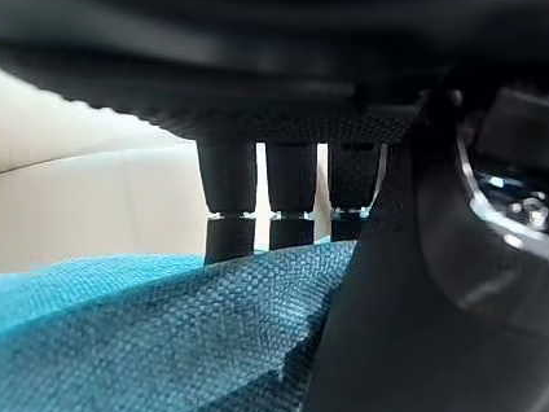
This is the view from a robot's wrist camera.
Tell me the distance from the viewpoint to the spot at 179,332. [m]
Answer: Maybe 0.101 m.
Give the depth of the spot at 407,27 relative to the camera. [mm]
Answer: 54 mm or so.
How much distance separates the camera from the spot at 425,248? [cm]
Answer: 7.0 cm from the camera.
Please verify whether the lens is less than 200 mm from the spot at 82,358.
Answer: Yes.
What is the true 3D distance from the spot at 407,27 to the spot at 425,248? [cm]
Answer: Best guess: 3.9 cm.
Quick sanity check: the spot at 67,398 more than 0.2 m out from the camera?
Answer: No.
